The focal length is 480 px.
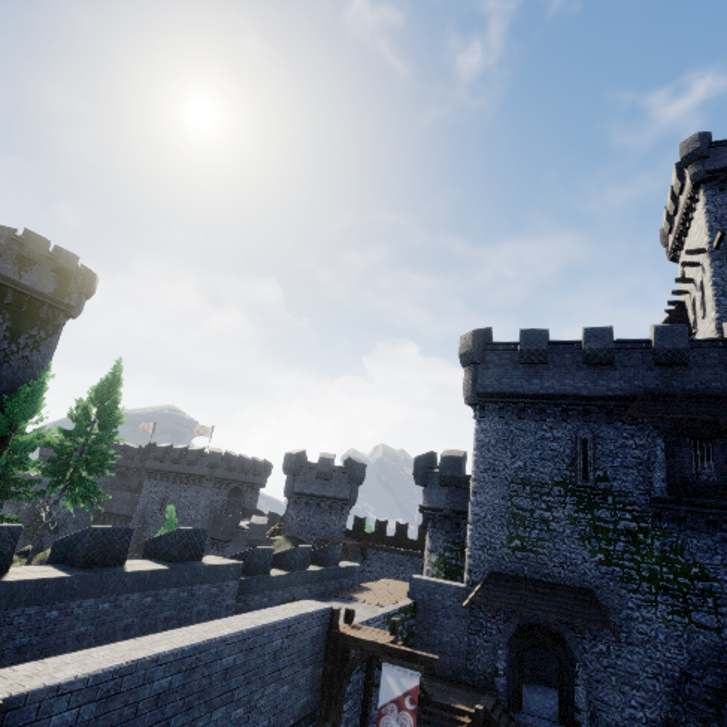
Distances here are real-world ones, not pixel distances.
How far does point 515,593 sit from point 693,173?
27.5m

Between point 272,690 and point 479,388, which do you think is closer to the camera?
point 272,690

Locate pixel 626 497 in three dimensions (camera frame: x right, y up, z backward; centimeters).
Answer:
(1173, -598, -2116)

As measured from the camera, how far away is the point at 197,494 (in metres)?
54.4

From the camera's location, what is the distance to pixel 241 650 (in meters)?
10.9

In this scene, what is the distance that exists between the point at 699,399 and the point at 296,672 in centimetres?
1939

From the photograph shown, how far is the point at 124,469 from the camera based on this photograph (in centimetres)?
6742

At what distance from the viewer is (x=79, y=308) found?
1428 inches

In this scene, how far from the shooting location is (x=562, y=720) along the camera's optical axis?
20.4m

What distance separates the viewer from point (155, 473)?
189 feet

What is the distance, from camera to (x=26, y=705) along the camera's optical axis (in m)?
6.84

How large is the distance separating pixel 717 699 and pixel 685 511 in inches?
258

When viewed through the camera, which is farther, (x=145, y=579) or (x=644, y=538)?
(x=644, y=538)

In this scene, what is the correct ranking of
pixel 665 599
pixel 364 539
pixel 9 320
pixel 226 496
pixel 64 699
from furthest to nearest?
pixel 226 496 → pixel 364 539 → pixel 9 320 → pixel 665 599 → pixel 64 699

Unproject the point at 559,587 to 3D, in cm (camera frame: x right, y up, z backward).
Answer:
(866, -987, -2110)

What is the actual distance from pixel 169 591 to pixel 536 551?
15.9 meters

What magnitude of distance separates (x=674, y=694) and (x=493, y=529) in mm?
8766

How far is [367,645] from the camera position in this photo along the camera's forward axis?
13.9 metres

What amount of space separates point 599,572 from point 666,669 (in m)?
3.92

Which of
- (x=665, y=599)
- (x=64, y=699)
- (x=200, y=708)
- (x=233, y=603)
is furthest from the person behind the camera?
(x=665, y=599)

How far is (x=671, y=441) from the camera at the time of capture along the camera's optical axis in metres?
21.4

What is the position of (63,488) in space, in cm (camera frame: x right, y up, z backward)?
(-1886, -790, -3074)

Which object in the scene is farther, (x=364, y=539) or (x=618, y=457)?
(x=364, y=539)
